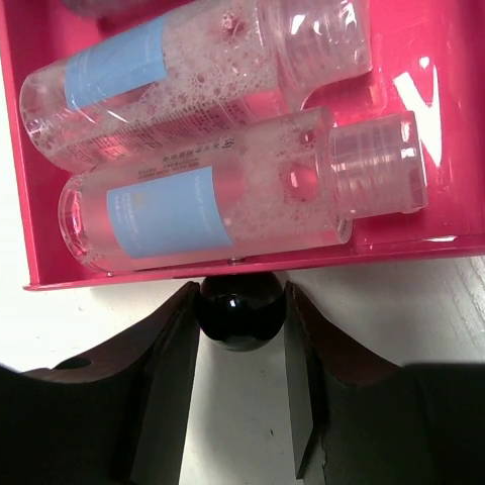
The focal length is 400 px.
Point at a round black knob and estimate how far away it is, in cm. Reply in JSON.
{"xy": [240, 308], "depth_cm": 12.1}
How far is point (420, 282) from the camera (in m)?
0.133
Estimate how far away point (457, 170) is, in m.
0.121
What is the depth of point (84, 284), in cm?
14.4
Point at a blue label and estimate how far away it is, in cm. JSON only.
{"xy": [169, 214], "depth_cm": 11.3}
